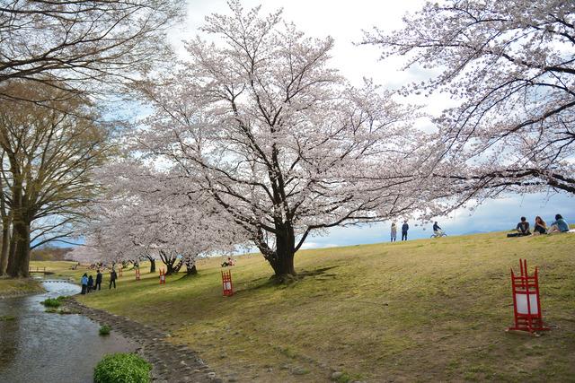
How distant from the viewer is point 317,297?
14.1 m

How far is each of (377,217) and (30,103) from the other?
12653 mm

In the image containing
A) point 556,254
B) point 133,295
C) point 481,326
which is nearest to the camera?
point 481,326

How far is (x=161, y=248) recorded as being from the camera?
31172mm

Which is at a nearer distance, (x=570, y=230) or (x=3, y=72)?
(x=3, y=72)

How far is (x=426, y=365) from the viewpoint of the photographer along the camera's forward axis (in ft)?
23.6

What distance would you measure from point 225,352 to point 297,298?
4598 millimetres

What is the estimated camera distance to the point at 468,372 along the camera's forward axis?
6633 millimetres

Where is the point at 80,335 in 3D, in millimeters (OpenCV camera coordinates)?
(-6942, 4849, 14102)

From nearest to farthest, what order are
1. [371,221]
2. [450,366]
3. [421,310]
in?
[450,366]
[421,310]
[371,221]

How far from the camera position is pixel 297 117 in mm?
16766

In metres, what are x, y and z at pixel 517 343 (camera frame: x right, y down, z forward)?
(4.10, 2.70, 7.48)

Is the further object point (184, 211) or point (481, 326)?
point (184, 211)

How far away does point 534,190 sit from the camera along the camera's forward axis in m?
10.1

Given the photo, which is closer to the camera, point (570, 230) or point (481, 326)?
point (481, 326)

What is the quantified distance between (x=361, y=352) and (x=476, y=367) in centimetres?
231

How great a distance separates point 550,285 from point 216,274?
20.6 meters

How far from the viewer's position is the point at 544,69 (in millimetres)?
7496

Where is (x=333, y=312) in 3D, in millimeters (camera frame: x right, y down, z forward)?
(1288, 3377, 11711)

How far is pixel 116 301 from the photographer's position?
74.5 ft

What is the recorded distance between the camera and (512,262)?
42.5 feet

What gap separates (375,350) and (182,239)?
1408cm

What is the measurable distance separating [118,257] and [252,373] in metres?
29.8
